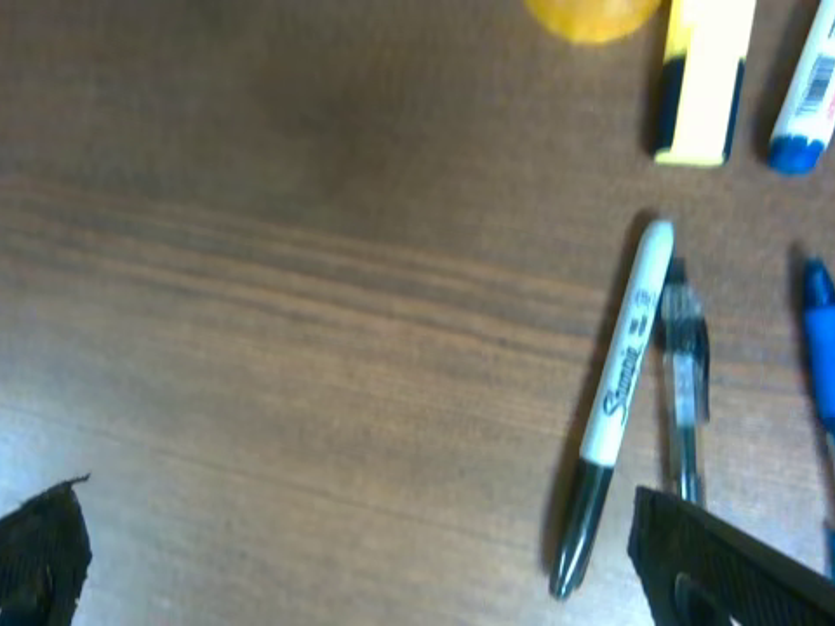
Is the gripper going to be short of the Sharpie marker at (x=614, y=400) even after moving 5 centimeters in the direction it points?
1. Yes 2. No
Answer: 1. Yes
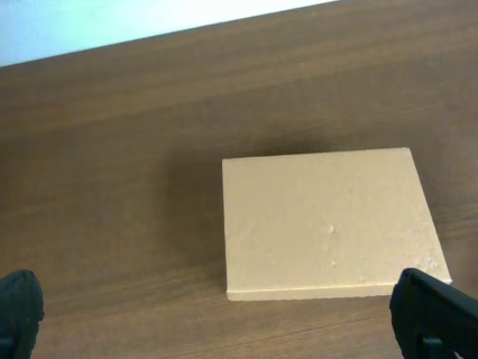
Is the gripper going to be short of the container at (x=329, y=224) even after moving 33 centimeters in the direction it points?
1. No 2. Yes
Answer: 1. No
